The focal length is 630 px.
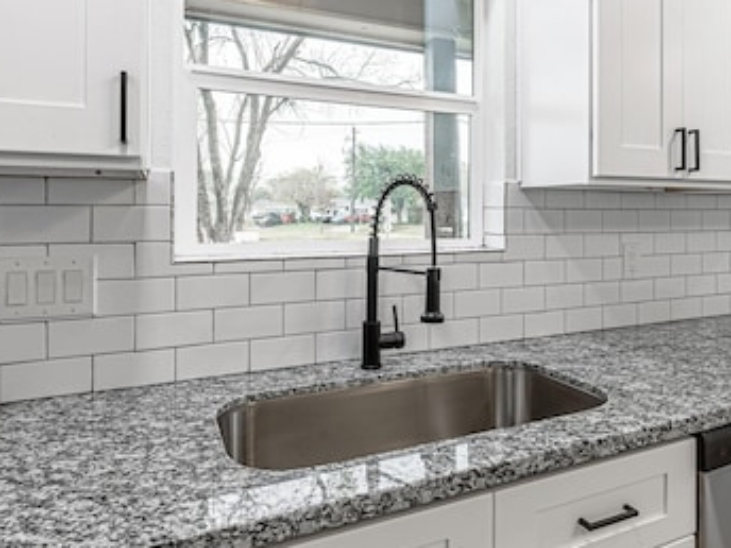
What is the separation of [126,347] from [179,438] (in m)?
0.38

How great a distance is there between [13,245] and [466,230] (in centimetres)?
114

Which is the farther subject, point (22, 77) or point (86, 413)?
point (86, 413)

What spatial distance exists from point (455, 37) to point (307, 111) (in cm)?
54

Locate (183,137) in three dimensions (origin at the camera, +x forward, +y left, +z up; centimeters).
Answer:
(157, 44, 34)

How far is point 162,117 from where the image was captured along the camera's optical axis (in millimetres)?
1482

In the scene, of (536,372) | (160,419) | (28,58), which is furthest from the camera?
(536,372)

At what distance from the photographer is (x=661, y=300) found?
2.06m

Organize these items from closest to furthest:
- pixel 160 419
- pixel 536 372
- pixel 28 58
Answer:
pixel 28 58
pixel 160 419
pixel 536 372

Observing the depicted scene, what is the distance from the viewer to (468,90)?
187cm

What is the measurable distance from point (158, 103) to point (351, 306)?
0.68 metres

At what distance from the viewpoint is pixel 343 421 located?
1.50 metres

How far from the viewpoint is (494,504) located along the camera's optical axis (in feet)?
3.33

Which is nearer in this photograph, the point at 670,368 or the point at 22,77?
the point at 22,77

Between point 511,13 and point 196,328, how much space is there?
1.25 meters

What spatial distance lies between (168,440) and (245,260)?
0.50 metres

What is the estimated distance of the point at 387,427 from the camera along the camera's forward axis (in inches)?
60.6

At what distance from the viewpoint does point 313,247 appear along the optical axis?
170cm

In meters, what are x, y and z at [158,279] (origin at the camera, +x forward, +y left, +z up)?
(1.48, 0.45, 0.00)

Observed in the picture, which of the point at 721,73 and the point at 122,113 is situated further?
the point at 721,73

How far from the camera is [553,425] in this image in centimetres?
114

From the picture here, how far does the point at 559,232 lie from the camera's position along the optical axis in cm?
189

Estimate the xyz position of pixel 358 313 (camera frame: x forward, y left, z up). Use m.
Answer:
(1.67, 0.01, -0.10)
